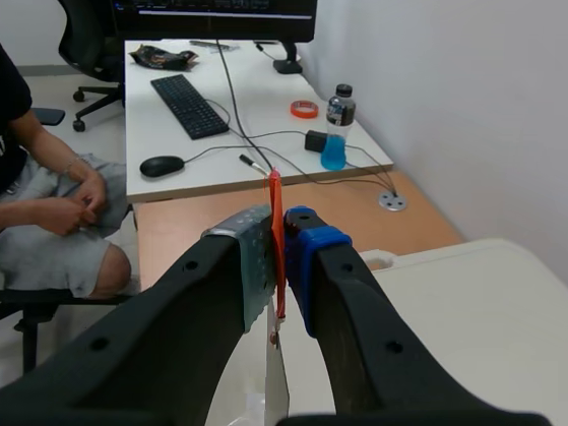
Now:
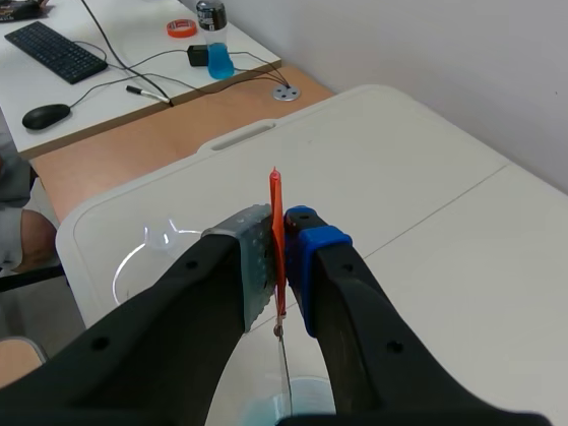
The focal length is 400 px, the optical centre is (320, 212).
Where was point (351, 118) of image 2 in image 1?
[477, 277]
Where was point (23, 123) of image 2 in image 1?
[140, 168]
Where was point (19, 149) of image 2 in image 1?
[129, 192]
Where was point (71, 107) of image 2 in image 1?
[186, 162]
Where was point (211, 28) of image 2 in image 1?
[337, 124]
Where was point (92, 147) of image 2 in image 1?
[193, 209]
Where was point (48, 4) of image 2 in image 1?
[194, 61]
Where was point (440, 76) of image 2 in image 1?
out of view
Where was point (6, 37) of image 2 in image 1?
[151, 82]
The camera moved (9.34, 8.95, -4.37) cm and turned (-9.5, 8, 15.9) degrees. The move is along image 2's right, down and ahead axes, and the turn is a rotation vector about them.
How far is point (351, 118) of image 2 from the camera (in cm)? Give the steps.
In image 1: (477, 277)
Lens distortion: small
Without the rotation = (477, 277) rotated by (9.5, -8, -15.9) degrees = (418, 174)
Shift in x = 418 - 351 = 67 px
Pixels from centre = 418 - 320 = 98 px
Depth = (focal length * move right - pixels from centre * move ahead) / shift = (400 * 9.34 - 98 * (-4.37)) / 67 = (3736 - (-428.26)) / 67 = 4164.26 / 67 = 62.2 cm
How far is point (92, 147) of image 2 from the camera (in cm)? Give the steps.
In image 1: (193, 209)
Lens distortion: small
Without the rotation = (193, 209) rotated by (9.5, -8, -15.9) degrees = (122, 186)
Shift in y = 186 - 147 = 39 px
Pixels from centre = 186 - 212 = -26 px
Depth = (focal length * move down - pixels from centre * move ahead) / shift = (400 * 8.95 - (-26) * (-4.37)) / 39 = (3580 - 113.62) / 39 = 3466.38 / 39 = 88.9 cm
